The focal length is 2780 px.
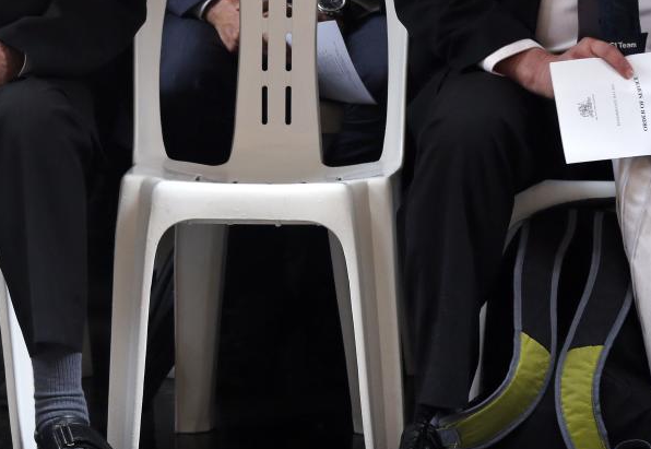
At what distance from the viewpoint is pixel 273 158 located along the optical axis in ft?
17.7

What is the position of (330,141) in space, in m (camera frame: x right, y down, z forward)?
(0.01, -0.17, 5.72)

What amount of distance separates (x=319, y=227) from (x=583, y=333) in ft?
6.72

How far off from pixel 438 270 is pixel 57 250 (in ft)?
1.99

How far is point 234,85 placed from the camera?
5.71 m

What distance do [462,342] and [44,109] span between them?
2.57 ft

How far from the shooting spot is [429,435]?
4.42 metres

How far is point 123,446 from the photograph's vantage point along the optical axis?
183 inches

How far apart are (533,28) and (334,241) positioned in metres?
0.53

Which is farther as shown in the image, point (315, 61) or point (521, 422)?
point (315, 61)

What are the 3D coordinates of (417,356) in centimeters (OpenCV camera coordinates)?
(15, 21, 447)

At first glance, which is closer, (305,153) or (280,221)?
(280,221)

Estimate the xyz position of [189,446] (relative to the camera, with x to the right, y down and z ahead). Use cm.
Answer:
(-25, 41, 513)

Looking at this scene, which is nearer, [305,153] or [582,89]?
[582,89]

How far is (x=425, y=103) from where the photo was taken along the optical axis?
5.01m

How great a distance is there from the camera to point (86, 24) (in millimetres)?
4957

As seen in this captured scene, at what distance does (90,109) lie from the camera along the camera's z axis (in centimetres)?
492

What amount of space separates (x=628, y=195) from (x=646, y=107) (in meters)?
0.14

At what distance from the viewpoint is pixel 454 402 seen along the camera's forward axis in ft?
14.3

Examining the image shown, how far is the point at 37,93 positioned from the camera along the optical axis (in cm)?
458

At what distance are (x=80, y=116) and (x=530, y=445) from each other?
946 millimetres
